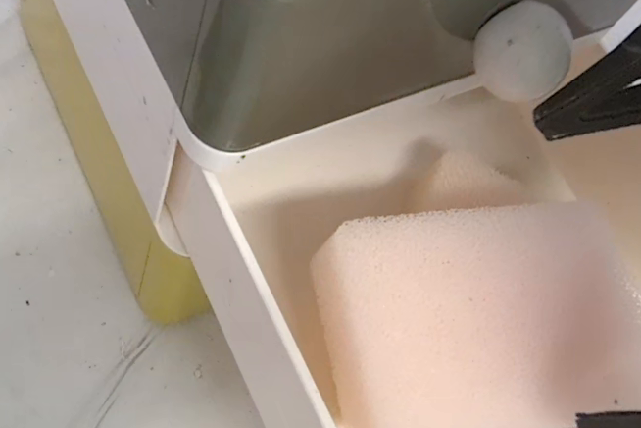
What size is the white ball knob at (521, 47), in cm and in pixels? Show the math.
Real size ≈ 2.8 cm
Edge pixels: (496, 14), (553, 91)
Size in pixels = sqrt((553 - 496)^2 + (91 - 14)^2) = 96 px
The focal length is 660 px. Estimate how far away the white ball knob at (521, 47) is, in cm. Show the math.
Depth = focal length * real size / size in pixels = 660 * 2.8 / 96 = 19.2 cm
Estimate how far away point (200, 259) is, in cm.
23.9
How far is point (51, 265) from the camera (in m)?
0.33
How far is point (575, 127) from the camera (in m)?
0.23
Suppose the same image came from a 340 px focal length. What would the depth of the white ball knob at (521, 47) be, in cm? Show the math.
Depth = focal length * real size / size in pixels = 340 * 2.8 / 96 = 9.9 cm
